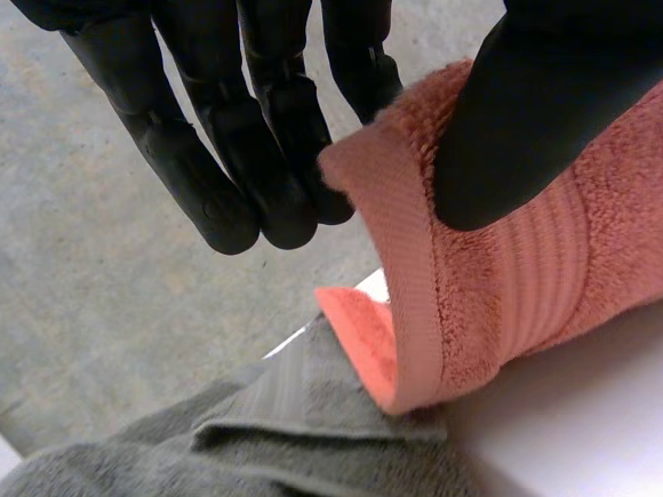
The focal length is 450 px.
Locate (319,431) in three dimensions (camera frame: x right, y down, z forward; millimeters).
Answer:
(-5, 79, 192)

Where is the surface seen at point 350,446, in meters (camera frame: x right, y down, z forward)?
(0.008, 0.084, 0.189)

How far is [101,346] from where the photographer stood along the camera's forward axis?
21.31 inches

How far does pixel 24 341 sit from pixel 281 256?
31.6 cm

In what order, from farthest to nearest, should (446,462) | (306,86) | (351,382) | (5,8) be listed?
(5,8)
(351,382)
(446,462)
(306,86)

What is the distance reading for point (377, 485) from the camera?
166mm

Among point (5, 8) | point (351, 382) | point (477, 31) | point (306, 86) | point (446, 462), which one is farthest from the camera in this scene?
point (477, 31)

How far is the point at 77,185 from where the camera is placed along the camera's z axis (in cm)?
53.6

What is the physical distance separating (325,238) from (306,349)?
0.338 metres

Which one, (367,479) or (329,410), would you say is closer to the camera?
(367,479)

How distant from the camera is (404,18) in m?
0.694

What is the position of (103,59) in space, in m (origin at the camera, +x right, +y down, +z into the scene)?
(-0.055, -0.045, 0.109)

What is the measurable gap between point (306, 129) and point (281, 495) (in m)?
0.132

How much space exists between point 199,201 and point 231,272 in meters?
0.474

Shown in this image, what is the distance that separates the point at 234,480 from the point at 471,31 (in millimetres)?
761

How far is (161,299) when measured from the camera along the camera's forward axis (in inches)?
22.05

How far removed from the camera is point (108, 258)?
0.544 meters

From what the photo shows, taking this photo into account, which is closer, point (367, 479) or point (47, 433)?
point (367, 479)

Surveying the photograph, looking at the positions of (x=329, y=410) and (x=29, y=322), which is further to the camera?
(x=29, y=322)

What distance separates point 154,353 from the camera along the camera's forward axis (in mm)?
557

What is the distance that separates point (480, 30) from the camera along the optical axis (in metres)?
0.733

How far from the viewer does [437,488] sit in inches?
6.43

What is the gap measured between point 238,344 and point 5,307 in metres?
0.269
